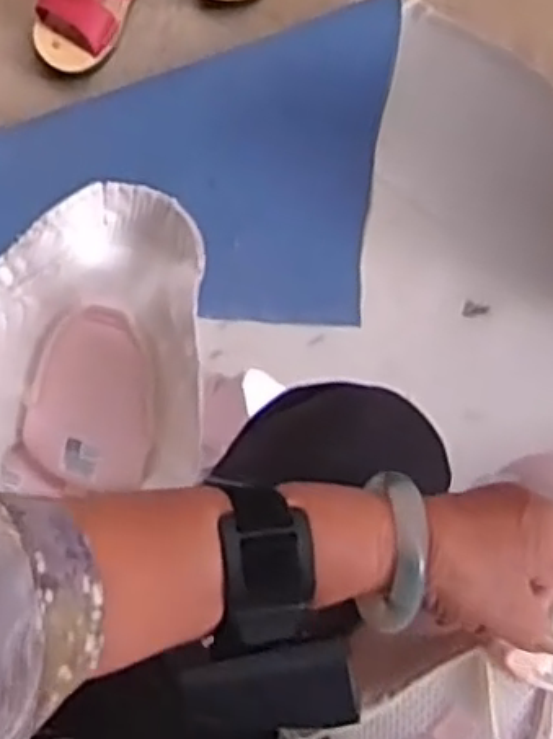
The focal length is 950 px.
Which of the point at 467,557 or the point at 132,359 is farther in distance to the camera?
the point at 132,359

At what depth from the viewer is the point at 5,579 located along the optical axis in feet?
1.04

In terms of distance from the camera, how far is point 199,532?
373mm

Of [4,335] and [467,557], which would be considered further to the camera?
[4,335]

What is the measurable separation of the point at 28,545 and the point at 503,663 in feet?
0.86

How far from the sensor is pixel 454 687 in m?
0.48

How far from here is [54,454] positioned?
0.58 m

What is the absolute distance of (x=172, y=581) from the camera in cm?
37.3

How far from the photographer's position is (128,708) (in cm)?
71.5

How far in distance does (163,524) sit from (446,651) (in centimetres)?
18.4

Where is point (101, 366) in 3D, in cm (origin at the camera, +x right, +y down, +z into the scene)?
(-10.3, -0.2, 55.6)

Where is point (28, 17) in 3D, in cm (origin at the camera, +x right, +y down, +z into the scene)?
(-26.6, -37.8, 101.1)

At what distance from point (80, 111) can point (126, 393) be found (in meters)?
0.53

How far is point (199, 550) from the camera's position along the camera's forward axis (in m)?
0.37

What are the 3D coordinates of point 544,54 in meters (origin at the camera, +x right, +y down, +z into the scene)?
(0.295, -0.350, 1.096)

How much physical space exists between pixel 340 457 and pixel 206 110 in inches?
21.61

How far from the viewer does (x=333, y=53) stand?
0.96 metres

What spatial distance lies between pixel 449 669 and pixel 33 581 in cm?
24.3

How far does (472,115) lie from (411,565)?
676mm

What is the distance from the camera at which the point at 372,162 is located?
3.278 ft
